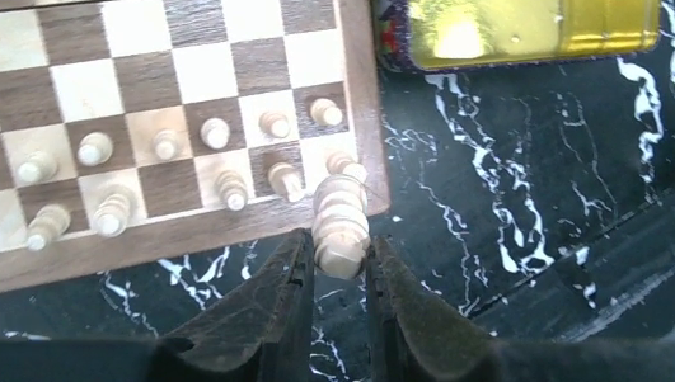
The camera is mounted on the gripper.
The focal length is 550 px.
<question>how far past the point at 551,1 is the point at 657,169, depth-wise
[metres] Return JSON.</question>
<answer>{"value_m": 0.061}</answer>
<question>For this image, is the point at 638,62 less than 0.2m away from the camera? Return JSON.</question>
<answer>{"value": false}</answer>
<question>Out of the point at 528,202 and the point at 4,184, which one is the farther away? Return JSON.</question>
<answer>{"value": "point at 528,202"}</answer>
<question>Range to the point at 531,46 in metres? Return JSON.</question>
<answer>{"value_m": 0.370}</answer>
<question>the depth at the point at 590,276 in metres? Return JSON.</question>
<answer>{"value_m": 0.432}</answer>
